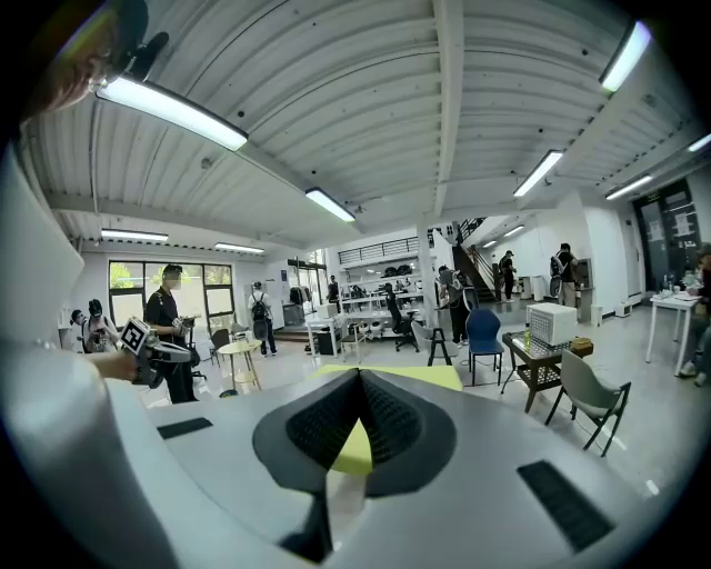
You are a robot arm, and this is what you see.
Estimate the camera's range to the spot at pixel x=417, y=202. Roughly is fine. 3.8m
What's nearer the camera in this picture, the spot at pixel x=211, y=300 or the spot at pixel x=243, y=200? The spot at pixel x=243, y=200
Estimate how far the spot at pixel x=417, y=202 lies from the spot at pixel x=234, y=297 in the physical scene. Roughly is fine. 6.7m
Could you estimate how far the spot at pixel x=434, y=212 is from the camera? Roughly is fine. 4.2m
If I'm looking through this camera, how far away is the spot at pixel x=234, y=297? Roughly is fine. 5.5m
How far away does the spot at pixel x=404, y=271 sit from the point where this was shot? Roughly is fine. 4.3m
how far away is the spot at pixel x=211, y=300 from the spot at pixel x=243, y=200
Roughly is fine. 4.3m
